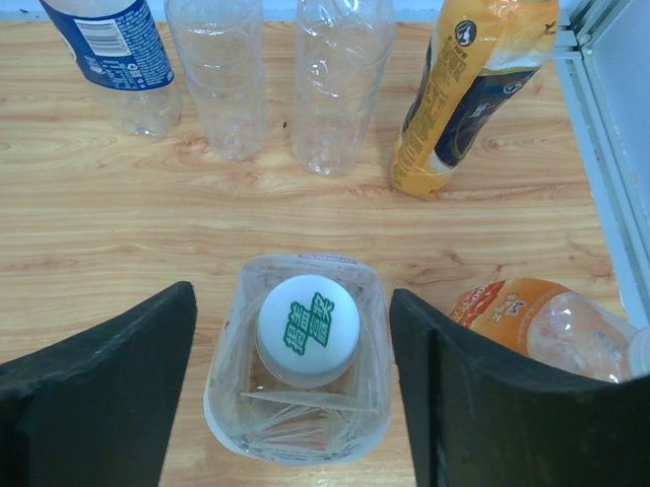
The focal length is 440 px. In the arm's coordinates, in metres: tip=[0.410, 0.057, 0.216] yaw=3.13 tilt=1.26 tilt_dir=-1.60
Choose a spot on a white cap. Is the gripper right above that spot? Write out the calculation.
White cap: pixel (308, 325)
Spot straight below the gripper: (291, 293)
Error right in the picture ~ 0.005 m
Error up in the picture ~ -0.016 m
Picture right, in the arm's axes = (cos(yaw), sin(yaw)) = (cos(3.13), sin(3.13)) = (-1.000, 0.012)
Picture up, in the arm's axes = (-sin(yaw), cos(yaw)) = (-0.012, -1.000)
Move = error right * picture right + error up * picture up = 0.005 * (-1.000, 0.012) + (-0.016) * (-0.012, -1.000) = (-0.005, 0.016) m
New position = tip + move = (0.410, 0.057) + (-0.005, 0.016) = (0.405, 0.073) m
Distance to move = sqrt((-0.005)**2 + 0.016**2) = 0.017 m
Lined up (within 0.02 m)? 0.017 < 0.02, so yes
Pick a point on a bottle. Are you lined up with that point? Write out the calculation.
Bottle: pixel (108, 27)
Spot straight below the gripper: (291, 293)
Error right in the picture ~ -0.120 m
Error up in the picture ~ 0.193 m
Picture right, in the arm's axes = (cos(yaw), sin(yaw)) = (cos(3.13), sin(3.13)) = (-1.000, 0.012)
Picture up, in the arm's axes = (-sin(yaw), cos(yaw)) = (-0.012, -1.000)
Move = error right * picture right + error up * picture up = -0.120 * (-1.000, 0.012) + 0.193 * (-0.012, -1.000) = (0.118, -0.194) m
New position = tip + move = (0.410, 0.057) + (0.118, -0.194) = (0.528, -0.137) m
Distance to move = sqrt(0.118**2 + (-0.194)**2) = 0.227 m
Lined up (within 0.02 m)? 0.227 >= 0.02, so no
